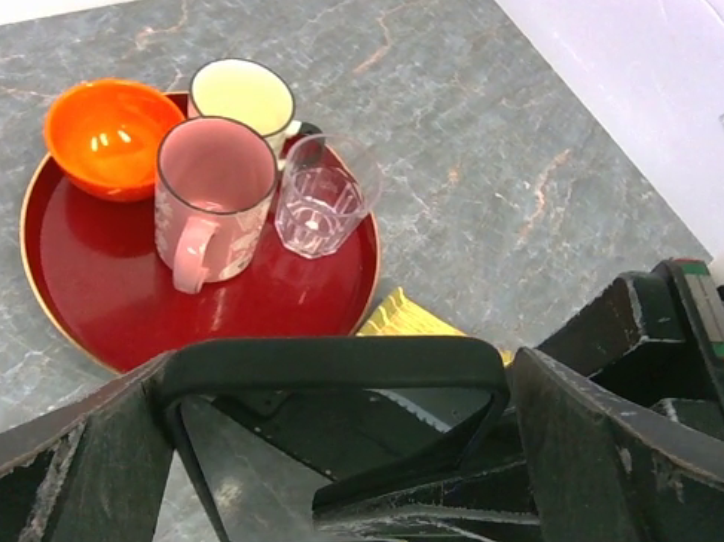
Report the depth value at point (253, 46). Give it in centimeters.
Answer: 65.5 cm
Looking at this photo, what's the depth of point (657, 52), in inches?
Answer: 28.9 in
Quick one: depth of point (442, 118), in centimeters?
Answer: 69.8 cm
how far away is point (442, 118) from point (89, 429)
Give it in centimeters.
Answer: 65.3 cm
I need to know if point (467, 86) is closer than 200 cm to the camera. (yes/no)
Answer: yes
